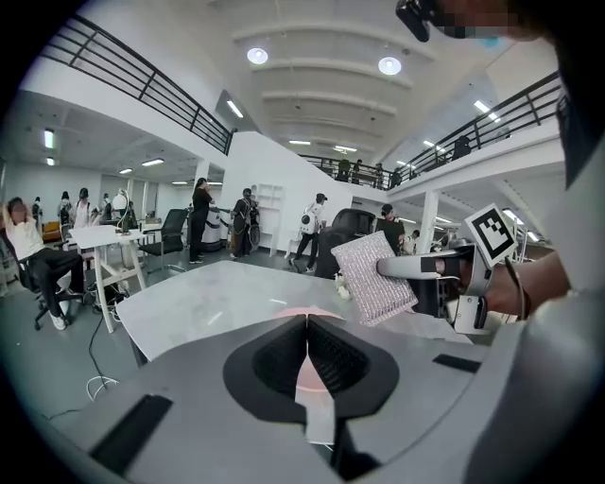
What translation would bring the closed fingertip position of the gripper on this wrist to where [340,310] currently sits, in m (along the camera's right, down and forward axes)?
(0.120, 0.187, 0.376)

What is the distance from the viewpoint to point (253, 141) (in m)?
3.679

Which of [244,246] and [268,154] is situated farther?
[268,154]

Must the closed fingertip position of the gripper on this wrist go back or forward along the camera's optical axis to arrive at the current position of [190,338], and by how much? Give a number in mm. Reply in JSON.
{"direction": "forward", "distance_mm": 132}

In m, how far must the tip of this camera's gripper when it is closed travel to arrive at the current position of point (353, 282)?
0.102

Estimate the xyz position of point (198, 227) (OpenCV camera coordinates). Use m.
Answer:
(-2.125, -0.347, 2.420)

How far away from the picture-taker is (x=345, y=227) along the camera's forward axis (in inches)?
37.33

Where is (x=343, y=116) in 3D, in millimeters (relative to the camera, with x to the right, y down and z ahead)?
(1407, -4765, 4146)

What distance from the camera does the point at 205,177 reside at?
323.5 cm

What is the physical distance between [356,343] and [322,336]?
0.032 m

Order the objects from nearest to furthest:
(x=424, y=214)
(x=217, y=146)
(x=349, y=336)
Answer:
(x=349, y=336)
(x=424, y=214)
(x=217, y=146)

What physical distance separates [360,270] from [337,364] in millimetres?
142

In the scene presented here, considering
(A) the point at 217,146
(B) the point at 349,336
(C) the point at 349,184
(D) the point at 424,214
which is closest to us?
(B) the point at 349,336

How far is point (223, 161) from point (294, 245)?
3.464 meters

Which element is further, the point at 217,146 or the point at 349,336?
the point at 217,146

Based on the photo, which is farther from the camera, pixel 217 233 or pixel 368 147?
pixel 368 147

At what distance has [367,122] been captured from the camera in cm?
409.3

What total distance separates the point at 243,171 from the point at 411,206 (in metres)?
5.808

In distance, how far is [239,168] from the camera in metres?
3.767

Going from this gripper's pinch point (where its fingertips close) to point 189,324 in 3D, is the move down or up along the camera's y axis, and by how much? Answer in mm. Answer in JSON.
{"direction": "down", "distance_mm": 155}

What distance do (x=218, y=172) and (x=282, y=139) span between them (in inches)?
125.32

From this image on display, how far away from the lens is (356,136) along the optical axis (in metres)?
4.774

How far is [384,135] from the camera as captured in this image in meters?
4.443

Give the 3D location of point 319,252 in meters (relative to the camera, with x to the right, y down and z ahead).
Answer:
(0.102, 0.057, 1.005)

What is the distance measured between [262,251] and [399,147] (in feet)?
19.396

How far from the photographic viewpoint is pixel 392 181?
4716 millimetres

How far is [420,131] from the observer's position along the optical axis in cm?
296.7
